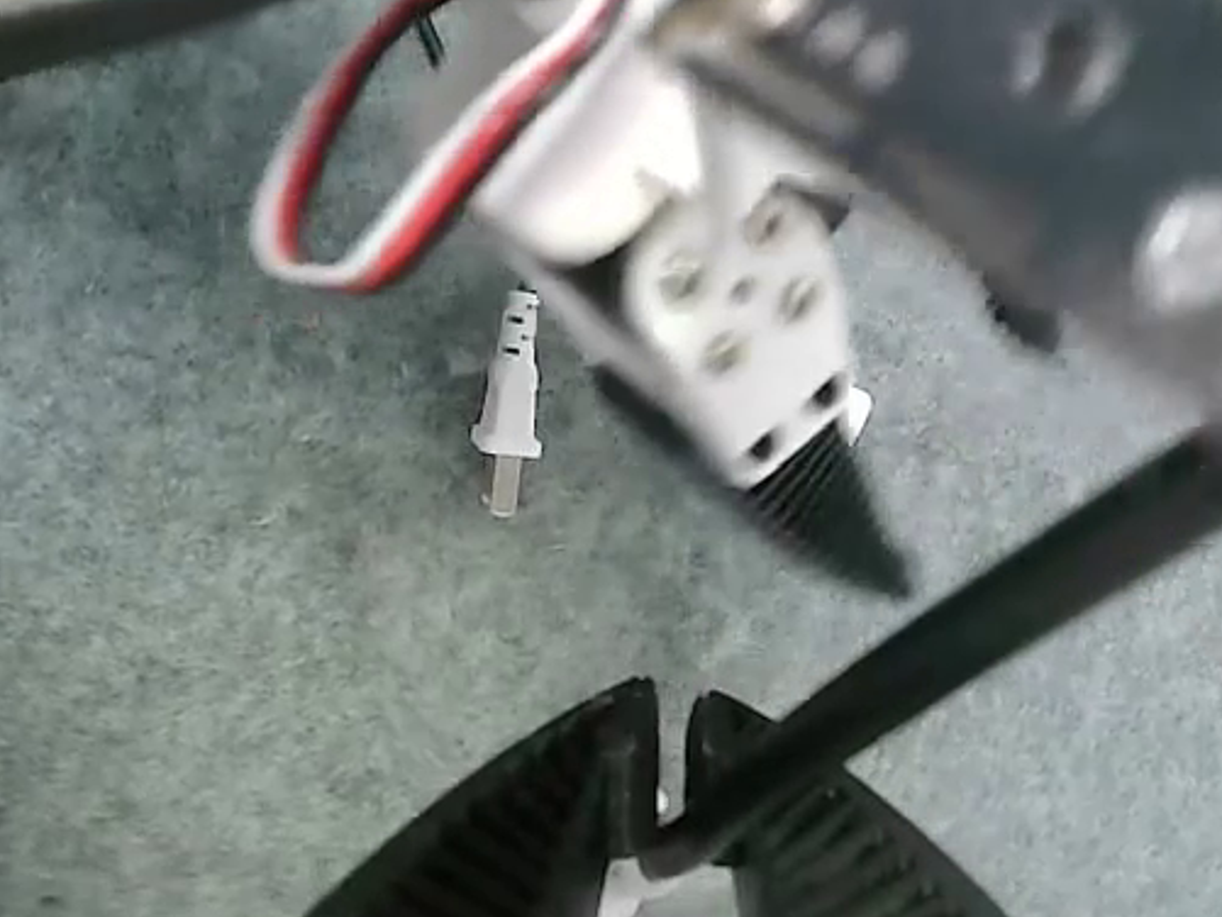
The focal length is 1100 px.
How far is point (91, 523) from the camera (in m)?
0.24
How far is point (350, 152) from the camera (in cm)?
25.1
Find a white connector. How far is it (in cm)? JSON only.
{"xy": [506, 428], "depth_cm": 26.1}
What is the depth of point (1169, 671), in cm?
40.8
